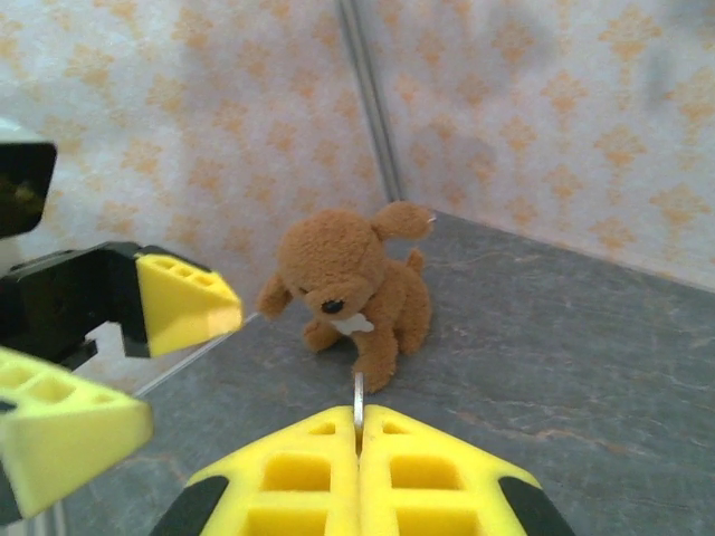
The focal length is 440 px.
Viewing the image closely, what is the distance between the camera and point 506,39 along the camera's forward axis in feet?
1.846

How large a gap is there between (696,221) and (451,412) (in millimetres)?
354

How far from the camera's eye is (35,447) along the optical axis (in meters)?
0.123

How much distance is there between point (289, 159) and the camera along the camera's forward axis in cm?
75.8

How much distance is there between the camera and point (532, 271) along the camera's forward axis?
62.3 cm

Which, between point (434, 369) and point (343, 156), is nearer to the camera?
point (434, 369)

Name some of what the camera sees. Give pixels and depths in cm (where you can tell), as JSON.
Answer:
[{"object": "plush dog", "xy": [346, 296], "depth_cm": 44.0}, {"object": "keys", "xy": [359, 400]}]

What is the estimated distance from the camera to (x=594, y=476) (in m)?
0.384

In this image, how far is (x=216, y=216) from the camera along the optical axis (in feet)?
2.330

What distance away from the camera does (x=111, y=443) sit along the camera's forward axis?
13.5 centimetres

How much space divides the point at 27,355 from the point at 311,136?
2.091 feet

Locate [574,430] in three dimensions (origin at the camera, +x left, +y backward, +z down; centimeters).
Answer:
(-20.7, -42.2, 16.2)

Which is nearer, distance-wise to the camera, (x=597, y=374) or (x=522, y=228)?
(x=597, y=374)

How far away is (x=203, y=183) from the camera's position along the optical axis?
68.1 centimetres

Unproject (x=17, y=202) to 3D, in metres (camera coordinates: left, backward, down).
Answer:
(0.142, -0.178, -0.025)

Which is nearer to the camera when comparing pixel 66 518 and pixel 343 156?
pixel 66 518

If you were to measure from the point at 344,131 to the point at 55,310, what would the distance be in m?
0.669

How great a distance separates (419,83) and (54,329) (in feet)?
2.157
